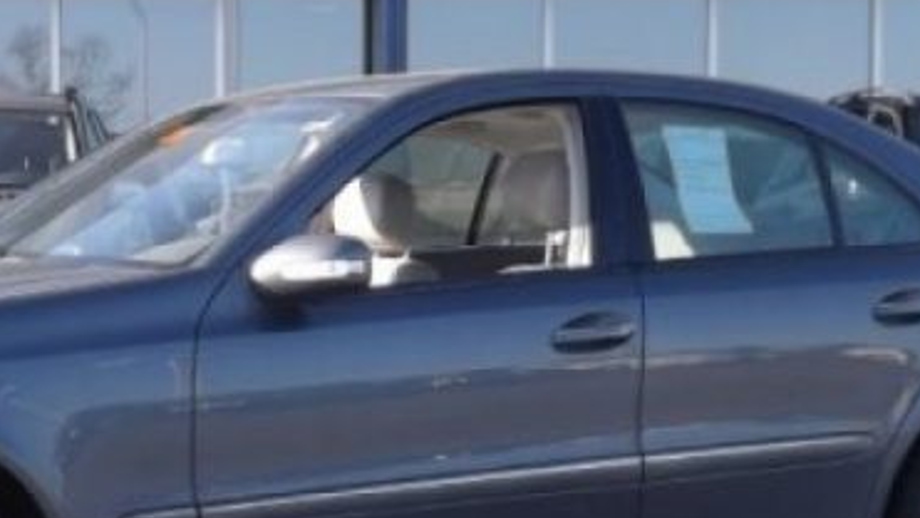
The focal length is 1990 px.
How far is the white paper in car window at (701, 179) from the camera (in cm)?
519.5
